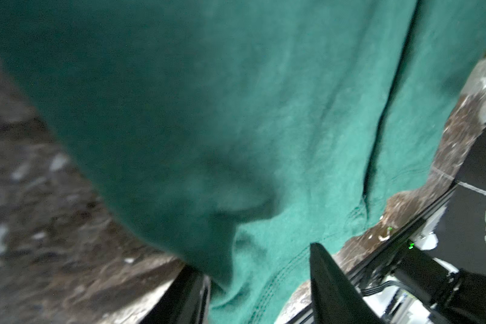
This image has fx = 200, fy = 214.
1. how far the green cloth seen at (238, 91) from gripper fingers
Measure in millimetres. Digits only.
71
